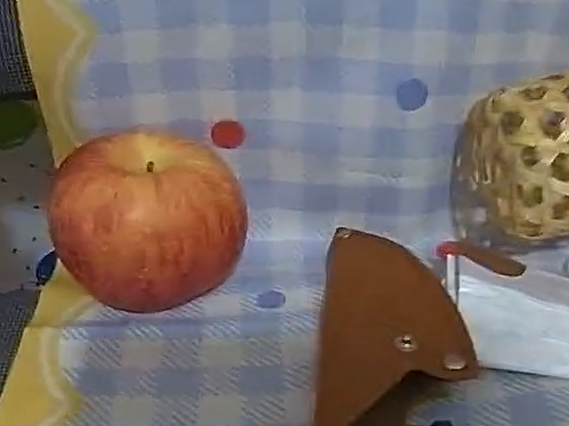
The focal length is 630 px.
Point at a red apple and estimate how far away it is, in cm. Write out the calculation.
Location: (148, 214)
Edges: (51, 239), (244, 201)
Apparent span = √((244 − 51)² + (239 − 201)²) = 197 px
True span ≈ 8.0 cm
Depth = focal length × true span / apparent span = 630 × 8.0 / 197 = 25.6 cm
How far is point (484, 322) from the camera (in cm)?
21.9
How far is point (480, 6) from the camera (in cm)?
23.5
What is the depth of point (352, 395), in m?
0.187
